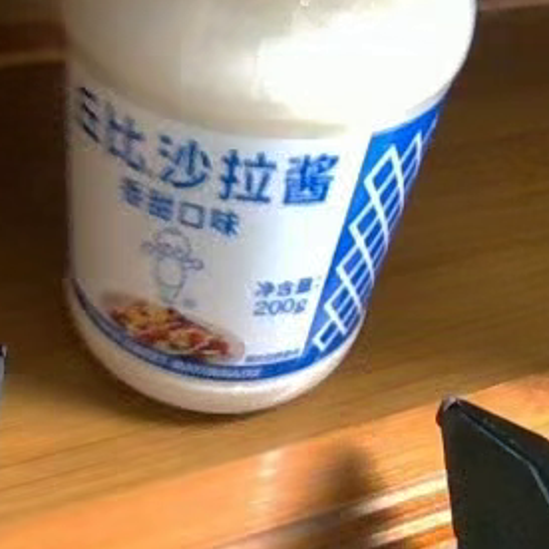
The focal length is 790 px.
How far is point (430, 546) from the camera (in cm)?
12.5
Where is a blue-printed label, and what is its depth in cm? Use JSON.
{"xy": [227, 251], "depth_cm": 10.6}
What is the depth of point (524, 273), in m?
0.171
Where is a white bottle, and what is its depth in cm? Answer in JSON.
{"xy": [267, 18], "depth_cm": 8.2}
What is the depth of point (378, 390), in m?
0.144
